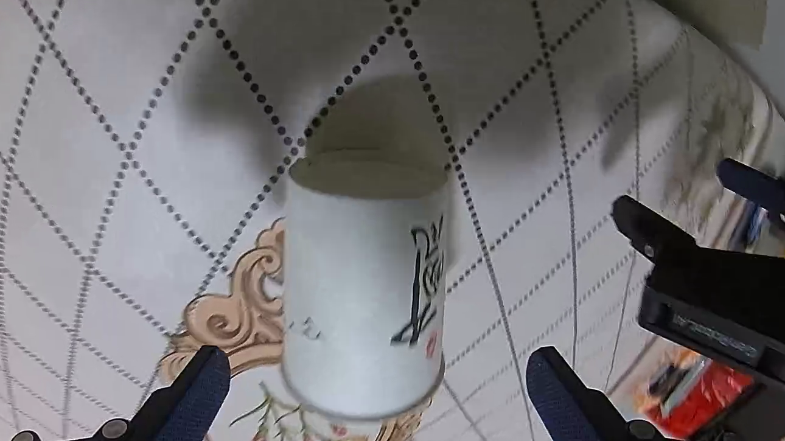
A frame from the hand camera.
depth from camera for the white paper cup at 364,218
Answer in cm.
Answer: The white paper cup at 364,218 sits about 10.6 centimeters away.
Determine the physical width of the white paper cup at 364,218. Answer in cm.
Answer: Roughly 5.6 centimeters.
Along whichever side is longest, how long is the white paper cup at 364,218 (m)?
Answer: Probably 0.107 meters.
